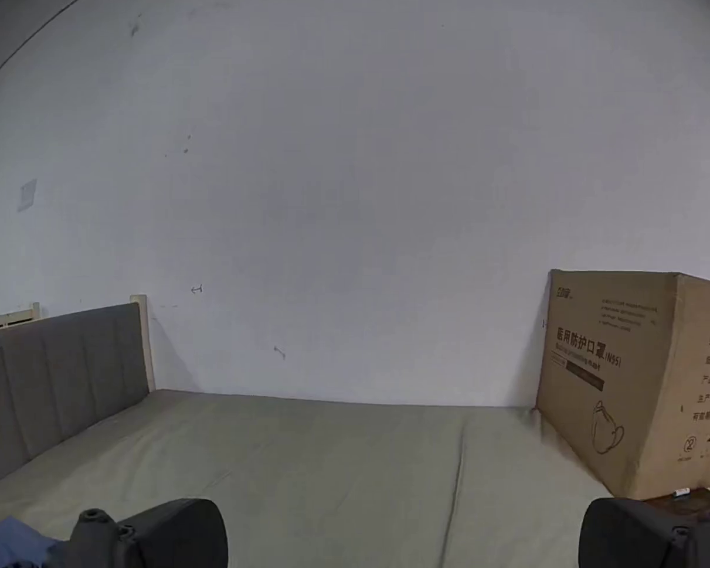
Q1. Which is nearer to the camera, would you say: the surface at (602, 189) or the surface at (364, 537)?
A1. I'd say the surface at (364, 537).

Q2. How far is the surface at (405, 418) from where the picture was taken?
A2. Maybe 95.8cm.

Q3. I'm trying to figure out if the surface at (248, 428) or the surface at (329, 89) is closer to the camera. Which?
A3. The surface at (248, 428) is closer to the camera.

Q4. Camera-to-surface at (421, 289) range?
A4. About 107.7cm.

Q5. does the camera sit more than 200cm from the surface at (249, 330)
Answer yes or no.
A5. No

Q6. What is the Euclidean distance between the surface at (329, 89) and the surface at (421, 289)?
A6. About 79.3cm.

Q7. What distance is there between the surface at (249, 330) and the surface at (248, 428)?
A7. 38.1cm

